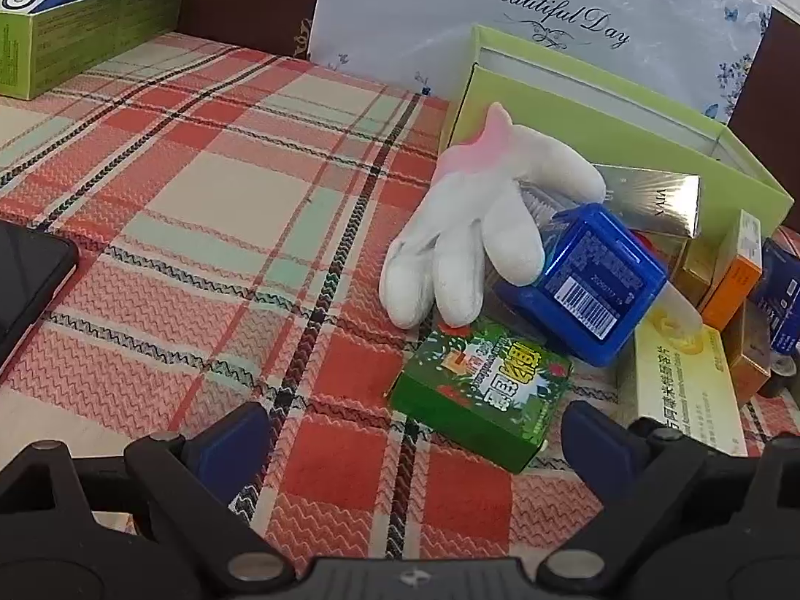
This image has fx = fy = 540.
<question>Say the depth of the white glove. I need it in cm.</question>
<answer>25.1</answer>
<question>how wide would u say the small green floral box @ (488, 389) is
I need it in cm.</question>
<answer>6.0</answer>
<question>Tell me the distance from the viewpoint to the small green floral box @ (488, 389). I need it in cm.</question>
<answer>20.9</answer>
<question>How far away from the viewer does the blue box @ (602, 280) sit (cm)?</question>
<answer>22.7</answer>
